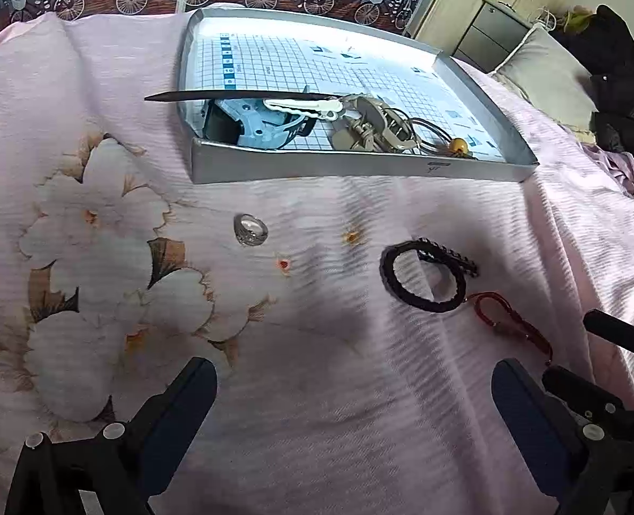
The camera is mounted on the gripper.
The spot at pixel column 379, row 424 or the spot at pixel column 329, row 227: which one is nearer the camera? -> The spot at pixel column 379, row 424.
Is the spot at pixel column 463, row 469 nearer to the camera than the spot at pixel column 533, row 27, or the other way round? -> The spot at pixel column 463, row 469.
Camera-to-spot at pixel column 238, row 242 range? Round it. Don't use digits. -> Seven inches.
